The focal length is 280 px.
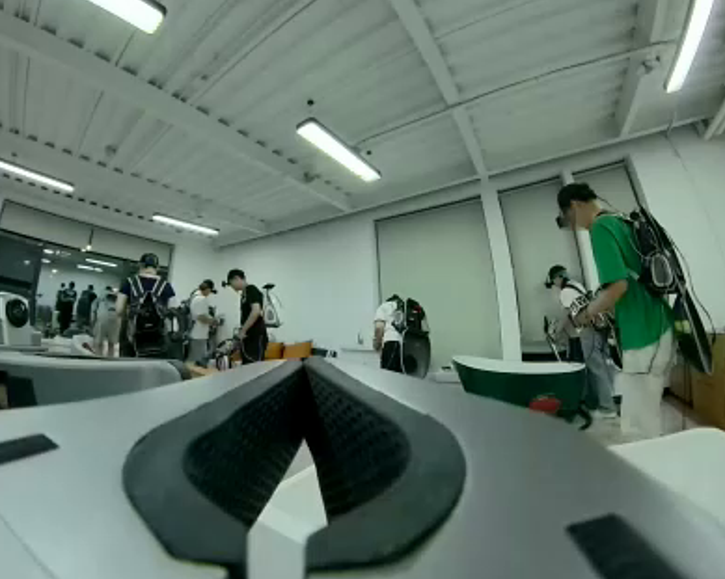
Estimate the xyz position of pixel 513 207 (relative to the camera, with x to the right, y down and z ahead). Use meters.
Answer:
(1.967, -0.959, 3.404)

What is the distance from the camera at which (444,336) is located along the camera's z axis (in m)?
3.78

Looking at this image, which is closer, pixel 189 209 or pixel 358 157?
pixel 358 157

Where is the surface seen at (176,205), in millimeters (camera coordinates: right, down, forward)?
(-2847, -1194, 3561)

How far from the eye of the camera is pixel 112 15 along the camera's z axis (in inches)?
31.26

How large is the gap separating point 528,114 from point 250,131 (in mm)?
2863

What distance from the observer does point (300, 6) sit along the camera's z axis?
1125 mm

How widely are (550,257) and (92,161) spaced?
5.98 meters

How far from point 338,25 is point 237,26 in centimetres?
69.0

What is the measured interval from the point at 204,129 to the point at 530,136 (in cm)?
348.4

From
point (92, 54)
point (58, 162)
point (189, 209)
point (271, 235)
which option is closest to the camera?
point (92, 54)

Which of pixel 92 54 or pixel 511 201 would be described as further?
pixel 511 201

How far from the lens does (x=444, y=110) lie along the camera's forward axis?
2016 mm

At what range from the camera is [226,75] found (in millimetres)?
1581

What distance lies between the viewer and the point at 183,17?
1.01 m

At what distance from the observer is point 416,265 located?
13.096 ft

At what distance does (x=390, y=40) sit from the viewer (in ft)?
4.87

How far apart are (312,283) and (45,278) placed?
4999mm

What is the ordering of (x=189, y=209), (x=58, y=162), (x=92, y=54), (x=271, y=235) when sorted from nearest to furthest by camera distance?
1. (x=92, y=54)
2. (x=58, y=162)
3. (x=189, y=209)
4. (x=271, y=235)

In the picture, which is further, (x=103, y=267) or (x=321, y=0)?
(x=103, y=267)

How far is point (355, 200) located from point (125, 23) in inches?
139.28

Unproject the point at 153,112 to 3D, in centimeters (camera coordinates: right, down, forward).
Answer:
(-170.1, -140.4, 158.9)

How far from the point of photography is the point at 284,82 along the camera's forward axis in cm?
177.1
